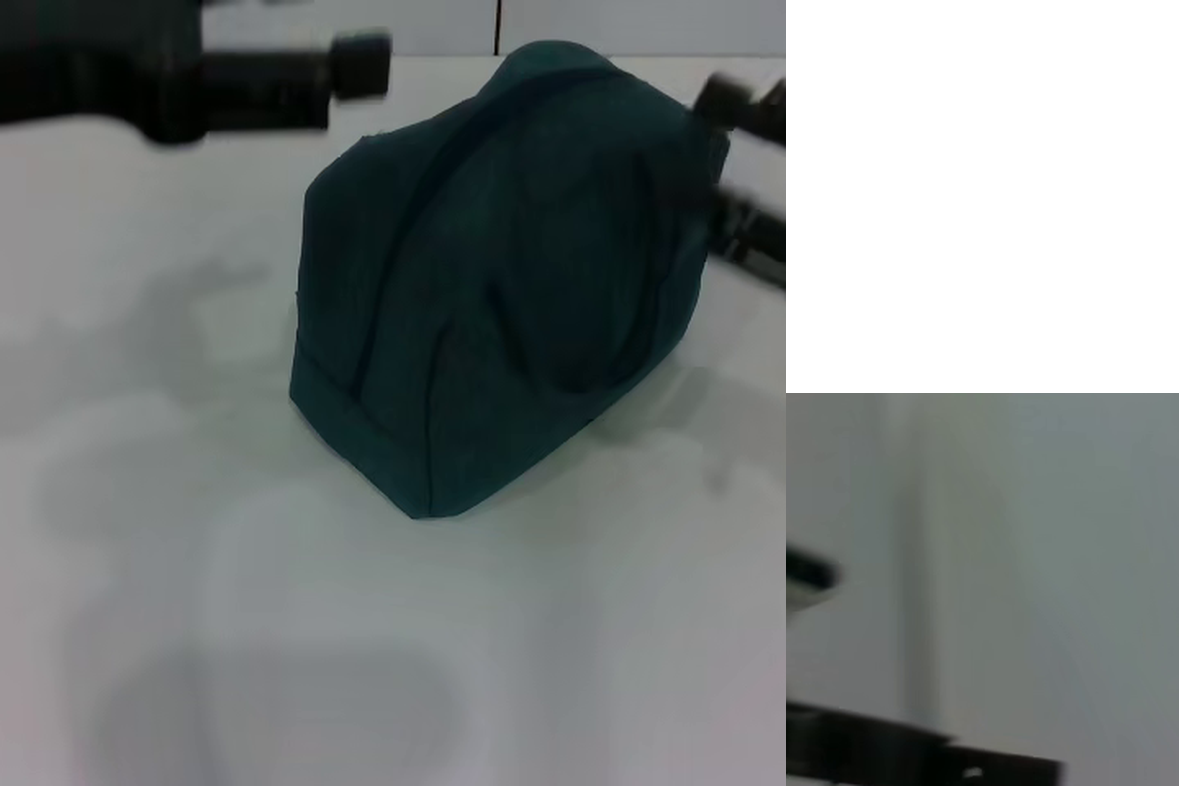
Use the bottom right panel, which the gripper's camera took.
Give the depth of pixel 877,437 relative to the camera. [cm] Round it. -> 120 centimeters.
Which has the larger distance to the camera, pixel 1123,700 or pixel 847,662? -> Pixel 847,662.
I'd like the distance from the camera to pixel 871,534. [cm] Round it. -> 115 centimeters.
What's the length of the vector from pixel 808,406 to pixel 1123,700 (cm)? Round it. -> 67 centimeters.
